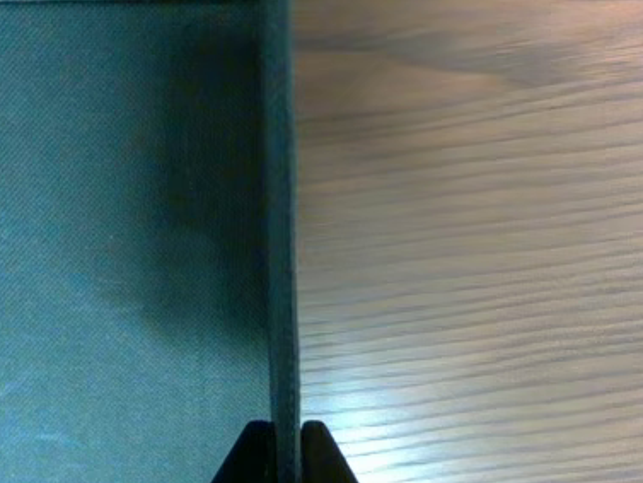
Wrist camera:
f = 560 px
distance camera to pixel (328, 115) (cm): 14
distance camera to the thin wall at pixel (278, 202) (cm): 14
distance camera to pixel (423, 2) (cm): 14
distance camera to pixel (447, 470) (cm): 16
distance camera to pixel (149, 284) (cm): 14
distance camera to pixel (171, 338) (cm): 14
